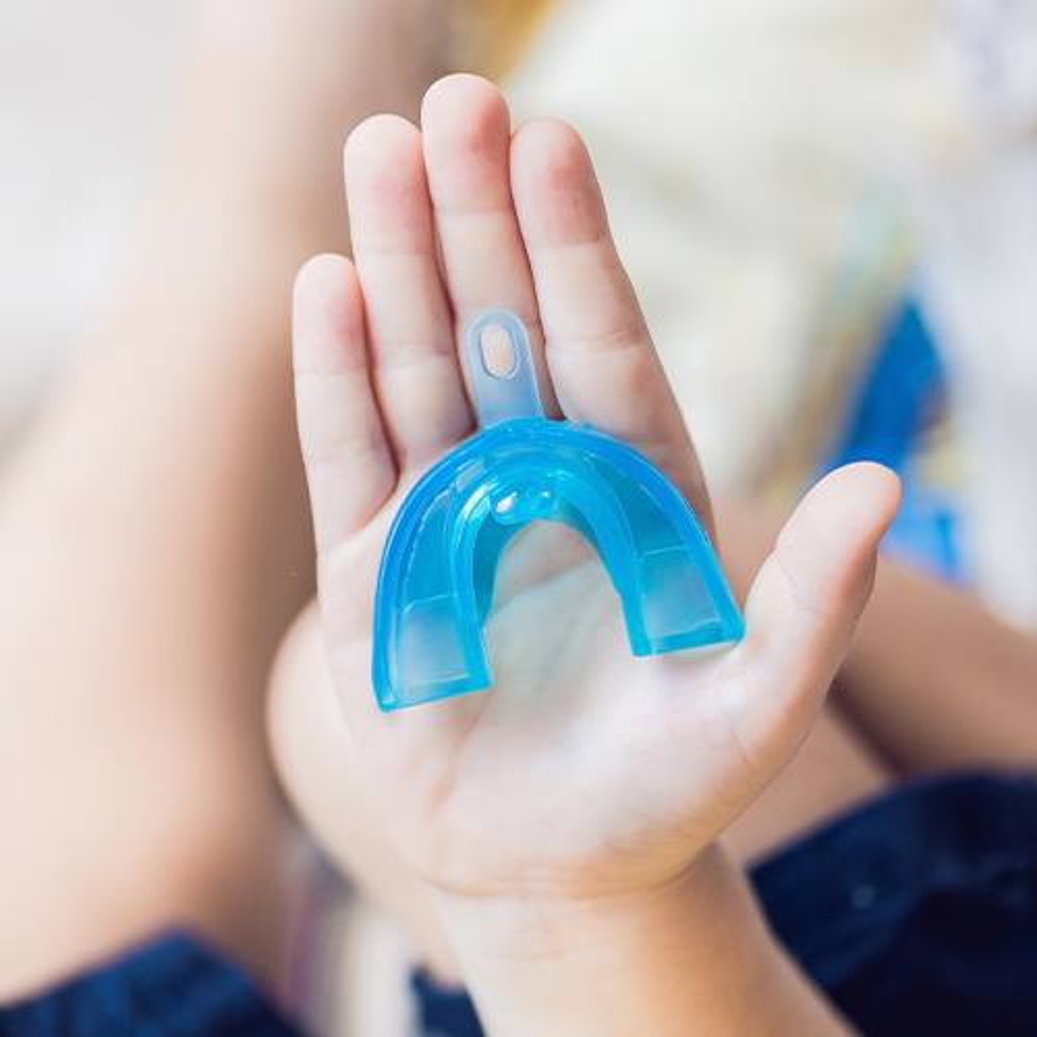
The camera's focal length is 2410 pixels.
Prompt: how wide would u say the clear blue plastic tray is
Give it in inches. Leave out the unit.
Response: 2.3

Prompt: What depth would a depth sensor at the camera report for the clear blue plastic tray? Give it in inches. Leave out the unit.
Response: 15.3

